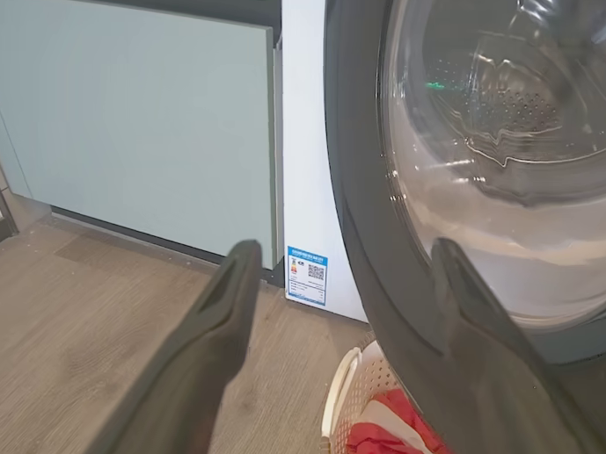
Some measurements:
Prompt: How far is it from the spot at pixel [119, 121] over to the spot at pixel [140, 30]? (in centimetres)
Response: Around 16.1 centimetres, point to point.

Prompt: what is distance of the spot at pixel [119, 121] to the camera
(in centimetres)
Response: I'd say 68.3 centimetres.

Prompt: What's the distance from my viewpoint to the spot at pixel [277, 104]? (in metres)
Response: The camera is 0.557 metres from the spot at pixel [277, 104].

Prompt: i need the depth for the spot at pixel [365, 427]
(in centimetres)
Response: Around 55.9 centimetres.

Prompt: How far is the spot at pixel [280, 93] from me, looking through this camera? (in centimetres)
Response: 54.7 centimetres.

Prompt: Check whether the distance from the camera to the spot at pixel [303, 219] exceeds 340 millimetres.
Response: yes

